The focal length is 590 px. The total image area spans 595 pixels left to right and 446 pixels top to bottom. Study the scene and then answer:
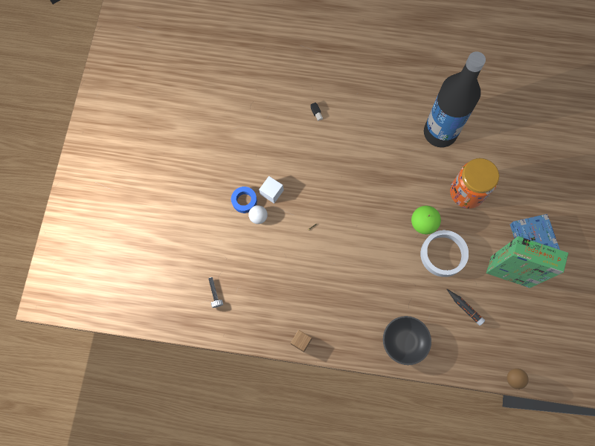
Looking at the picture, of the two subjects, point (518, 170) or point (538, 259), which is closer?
point (538, 259)

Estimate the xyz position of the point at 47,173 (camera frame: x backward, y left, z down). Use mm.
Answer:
(-2171, 920, -182)

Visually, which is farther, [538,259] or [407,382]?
[407,382]

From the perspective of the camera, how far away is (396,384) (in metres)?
1.939

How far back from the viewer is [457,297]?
120.0 centimetres

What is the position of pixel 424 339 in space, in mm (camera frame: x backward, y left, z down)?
(-1183, -254, 233)

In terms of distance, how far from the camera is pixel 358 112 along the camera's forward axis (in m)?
1.334

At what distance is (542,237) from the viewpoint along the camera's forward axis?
48.01 inches

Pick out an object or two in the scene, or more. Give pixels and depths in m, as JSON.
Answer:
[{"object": "box", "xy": [526, 262], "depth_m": 1.073}, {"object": "ball", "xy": [257, 214], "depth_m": 1.234}, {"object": "cube", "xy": [271, 189], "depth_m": 1.250}]

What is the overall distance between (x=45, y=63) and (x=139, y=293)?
57.48 inches

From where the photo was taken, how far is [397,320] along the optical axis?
118.4cm

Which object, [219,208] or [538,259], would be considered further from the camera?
[219,208]

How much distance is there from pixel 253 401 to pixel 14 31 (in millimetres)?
1710

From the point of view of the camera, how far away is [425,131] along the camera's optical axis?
130.4cm

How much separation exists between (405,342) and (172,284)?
0.494 meters

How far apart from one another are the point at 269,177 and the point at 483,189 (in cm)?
43.6

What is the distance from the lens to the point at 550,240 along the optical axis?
121.7cm

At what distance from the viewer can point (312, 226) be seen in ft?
4.149
